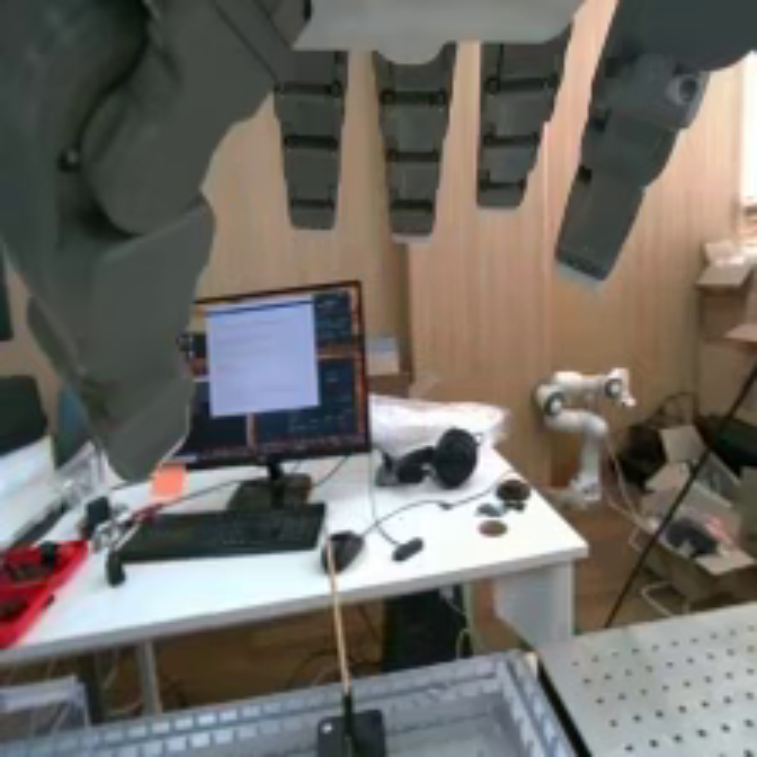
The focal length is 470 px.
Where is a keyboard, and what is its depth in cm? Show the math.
Pixel: (228, 532)
Endpoints: (129, 540), (317, 527)
Size in pixels = √((317 - 129)² + (540 - 527)²) = 188 px
Real size ≈ 41.6 cm
Depth = focal length · real size / size in pixels = 470 · 41.6 / 188 = 104.0 cm
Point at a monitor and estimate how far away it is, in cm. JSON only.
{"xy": [278, 376], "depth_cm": 114.2}
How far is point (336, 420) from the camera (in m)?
1.14
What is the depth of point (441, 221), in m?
2.64
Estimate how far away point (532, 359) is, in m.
2.82
